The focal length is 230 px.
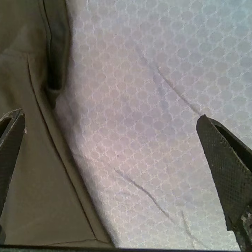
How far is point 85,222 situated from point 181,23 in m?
0.167

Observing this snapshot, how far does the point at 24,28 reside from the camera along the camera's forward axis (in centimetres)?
16.3

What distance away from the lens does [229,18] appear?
0.145m

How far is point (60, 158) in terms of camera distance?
17.4cm

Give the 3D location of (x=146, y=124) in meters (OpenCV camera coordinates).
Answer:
(0.014, -0.001, 0.168)

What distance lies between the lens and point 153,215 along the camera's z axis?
184 mm

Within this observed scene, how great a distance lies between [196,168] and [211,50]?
7.8 cm

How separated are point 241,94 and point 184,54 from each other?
43 millimetres

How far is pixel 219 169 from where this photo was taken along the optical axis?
0.101 meters

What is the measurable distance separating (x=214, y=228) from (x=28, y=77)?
0.175 m

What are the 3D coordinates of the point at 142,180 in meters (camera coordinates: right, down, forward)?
(0.012, 0.042, 0.179)

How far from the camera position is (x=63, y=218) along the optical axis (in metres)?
0.190

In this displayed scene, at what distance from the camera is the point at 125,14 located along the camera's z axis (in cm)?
15.5

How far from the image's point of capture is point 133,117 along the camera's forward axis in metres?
0.169

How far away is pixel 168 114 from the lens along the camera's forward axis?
0.537 feet

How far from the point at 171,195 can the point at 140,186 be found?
23 millimetres

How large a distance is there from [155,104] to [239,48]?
60 millimetres

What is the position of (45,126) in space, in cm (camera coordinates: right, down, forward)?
(-6.2, 0.1, 16.7)
